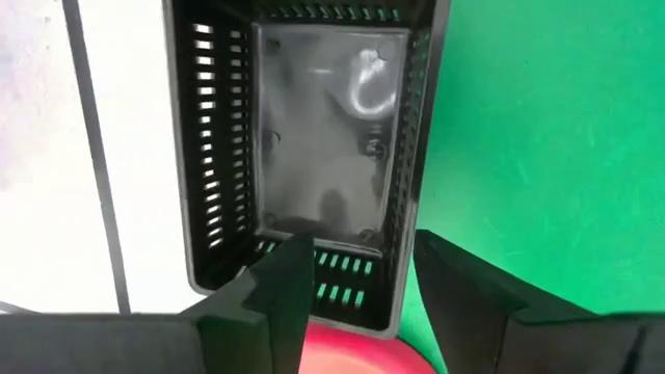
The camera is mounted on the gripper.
- Does the black basket at 308,167 lie on the left-hand or right-hand side of the gripper?
- Left.
- What is the depth gap between the gripper fingertips and the black basket at 308,167, along the approach direction only? A rough figure will do.
- Approx. 4 in.
